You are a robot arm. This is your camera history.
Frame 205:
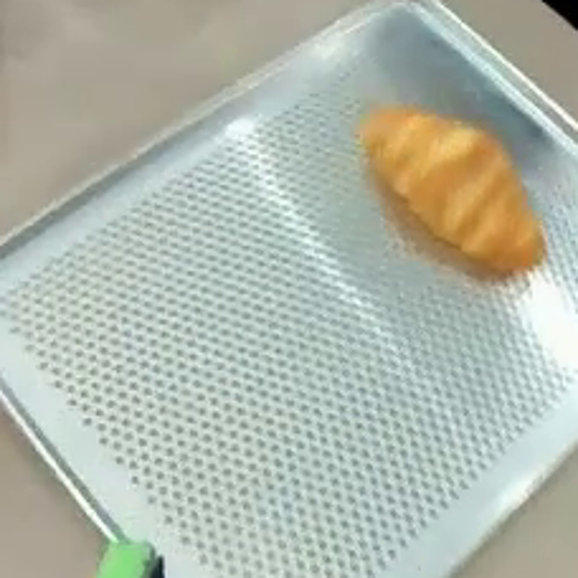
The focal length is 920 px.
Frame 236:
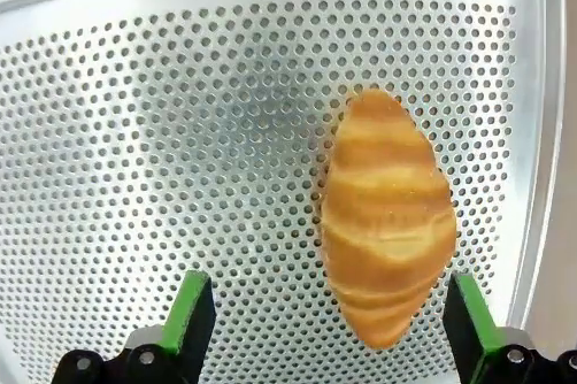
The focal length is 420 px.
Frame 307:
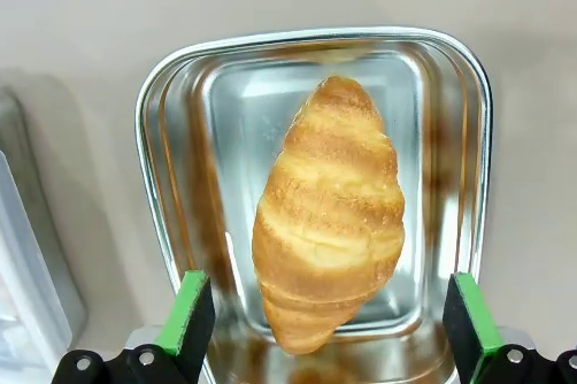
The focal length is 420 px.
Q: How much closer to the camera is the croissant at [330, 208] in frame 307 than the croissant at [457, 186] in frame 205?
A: 15.0 inches
